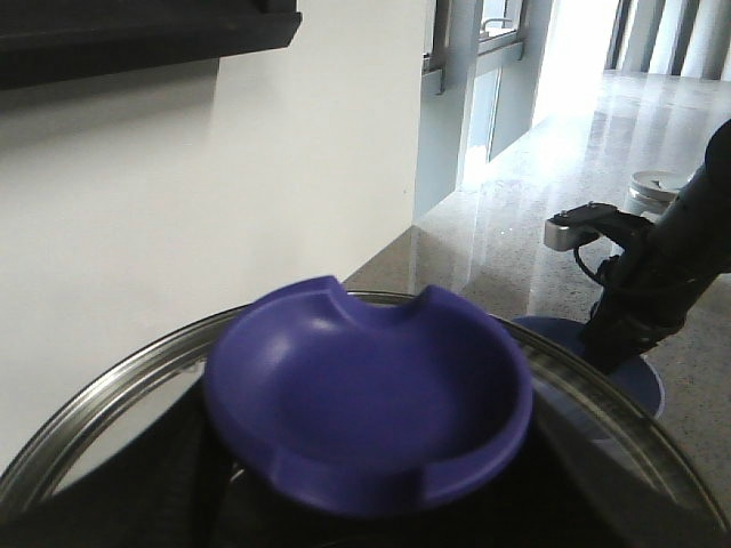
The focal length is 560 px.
In a vertically flipped version of this photo, is the black range hood on the right or left?
left
Pushing the black range hood leftward: does that bring it nearer the image centre?
no
